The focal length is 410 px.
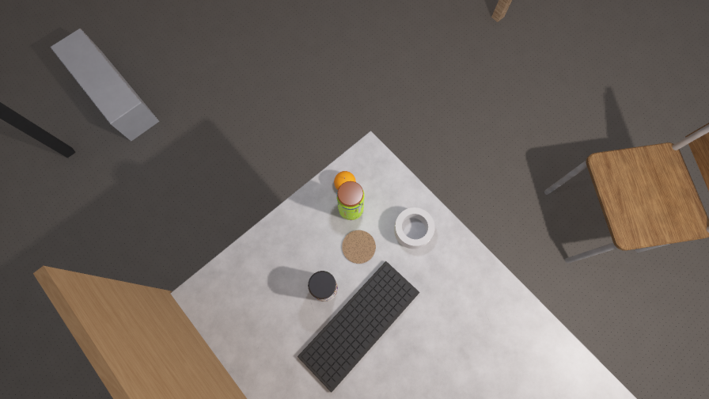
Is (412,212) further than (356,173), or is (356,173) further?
(356,173)

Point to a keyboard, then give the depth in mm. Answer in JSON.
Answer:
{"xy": [358, 326], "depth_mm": 1131}

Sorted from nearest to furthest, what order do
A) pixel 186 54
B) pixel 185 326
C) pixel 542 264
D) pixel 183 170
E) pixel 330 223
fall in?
pixel 185 326 < pixel 330 223 < pixel 542 264 < pixel 183 170 < pixel 186 54

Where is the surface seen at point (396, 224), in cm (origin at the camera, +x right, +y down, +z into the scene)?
(12.2, 7.2, 118.2)

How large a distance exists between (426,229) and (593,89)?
1882mm

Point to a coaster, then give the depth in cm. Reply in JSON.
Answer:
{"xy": [358, 246], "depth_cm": 120.8}

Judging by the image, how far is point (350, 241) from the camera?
1.213 metres

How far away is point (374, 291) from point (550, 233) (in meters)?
1.422

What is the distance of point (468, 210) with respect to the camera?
2.219 m

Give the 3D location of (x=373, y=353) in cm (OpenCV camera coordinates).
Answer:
(5.3, 42.2, 112.3)

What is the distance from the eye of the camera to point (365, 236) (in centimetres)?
121.7

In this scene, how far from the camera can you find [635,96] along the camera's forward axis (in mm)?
2422

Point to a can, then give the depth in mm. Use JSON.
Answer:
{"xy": [323, 286], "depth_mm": 1070}

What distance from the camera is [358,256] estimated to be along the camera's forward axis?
47.23 inches

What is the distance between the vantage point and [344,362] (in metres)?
1.103

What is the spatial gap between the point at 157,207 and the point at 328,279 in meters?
1.547

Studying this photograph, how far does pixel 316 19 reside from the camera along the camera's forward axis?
2603 millimetres

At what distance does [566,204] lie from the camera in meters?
2.227

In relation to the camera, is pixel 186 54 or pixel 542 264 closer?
pixel 542 264

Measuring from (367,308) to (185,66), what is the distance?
2062 mm
